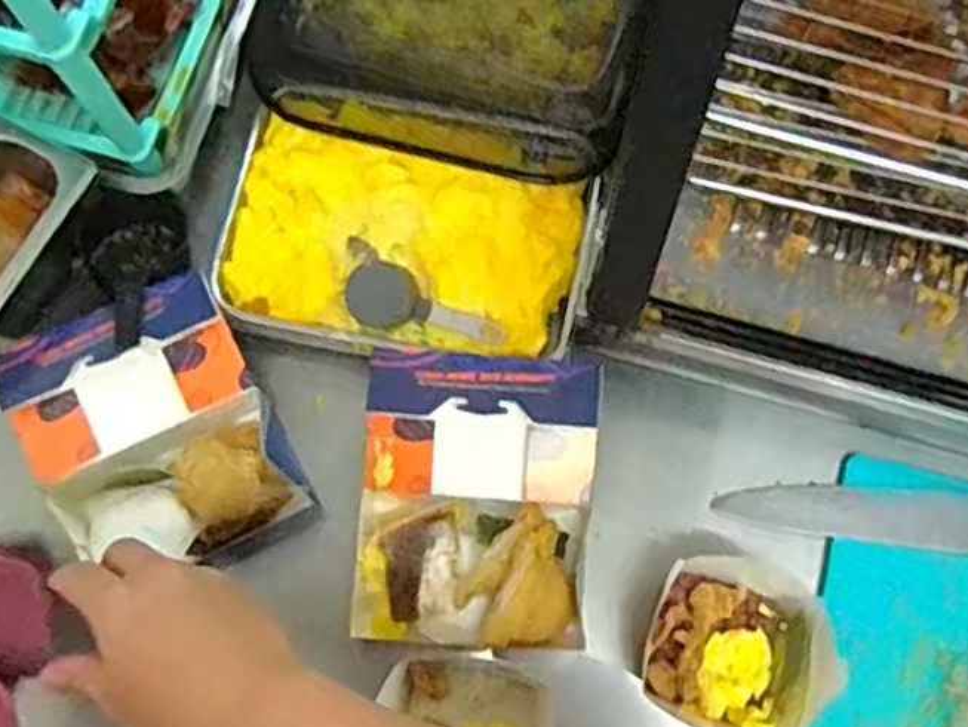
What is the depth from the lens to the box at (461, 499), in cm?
72.3
